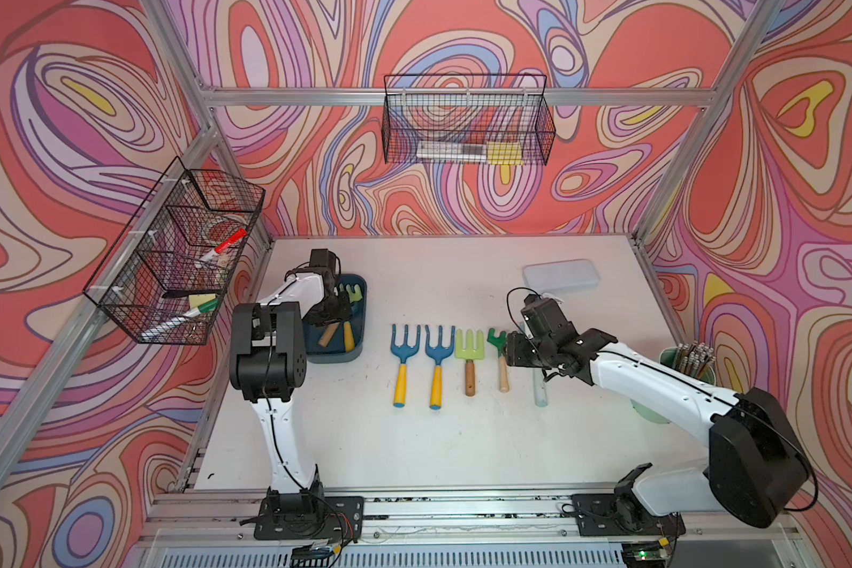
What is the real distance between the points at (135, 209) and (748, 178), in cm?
121.1
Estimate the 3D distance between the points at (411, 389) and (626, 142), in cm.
83.8
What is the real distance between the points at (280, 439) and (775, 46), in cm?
116.5
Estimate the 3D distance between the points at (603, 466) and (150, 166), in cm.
110.6
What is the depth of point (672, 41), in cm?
85.6
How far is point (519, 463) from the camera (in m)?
0.820
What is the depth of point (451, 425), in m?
0.868
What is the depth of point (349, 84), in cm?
91.8
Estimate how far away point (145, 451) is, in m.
0.753
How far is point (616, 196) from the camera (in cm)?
116.5
